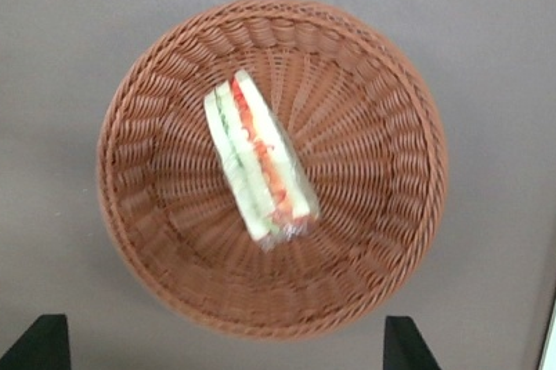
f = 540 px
Of the basket at <378, 227> and the sandwich at <260, 159>, the one the claw is nearest to is the sandwich.
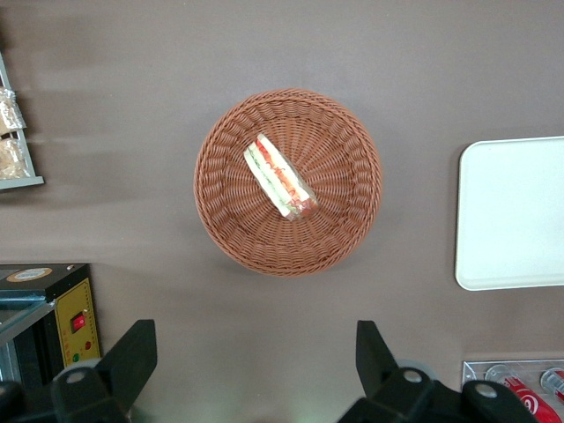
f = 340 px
Of the sandwich and the round reddish-brown wicker basket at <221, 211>, the one the claw is nearest to is the sandwich.
